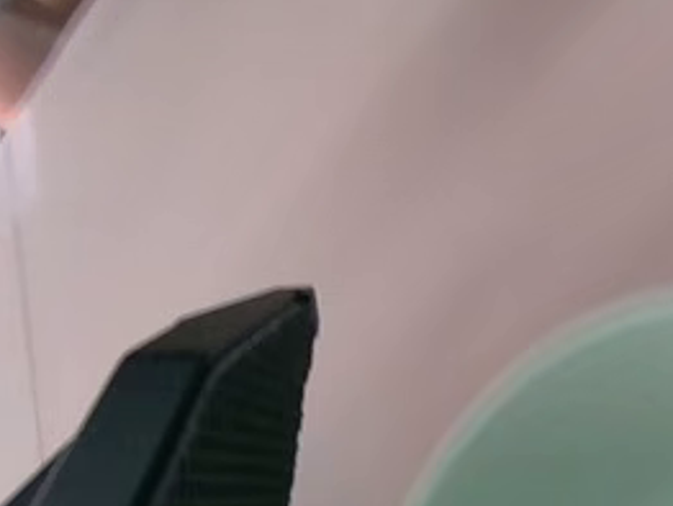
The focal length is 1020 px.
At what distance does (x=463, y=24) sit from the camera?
358 mm

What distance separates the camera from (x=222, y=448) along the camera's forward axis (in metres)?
0.077

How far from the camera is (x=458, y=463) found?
19.4 centimetres

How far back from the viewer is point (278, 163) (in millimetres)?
424

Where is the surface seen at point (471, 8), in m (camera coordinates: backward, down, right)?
(-0.359, -0.088, 0.048)

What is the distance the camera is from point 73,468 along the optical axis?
7.1cm

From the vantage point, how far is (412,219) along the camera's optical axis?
13.35 inches

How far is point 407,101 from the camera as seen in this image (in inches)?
14.46

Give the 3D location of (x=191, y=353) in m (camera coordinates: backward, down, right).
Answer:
(-0.080, 0.008, -0.011)

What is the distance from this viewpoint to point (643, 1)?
290 mm

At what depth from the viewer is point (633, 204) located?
264 mm

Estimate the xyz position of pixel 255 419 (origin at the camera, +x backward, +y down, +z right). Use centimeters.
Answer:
(-8.4, 1.3, -0.6)
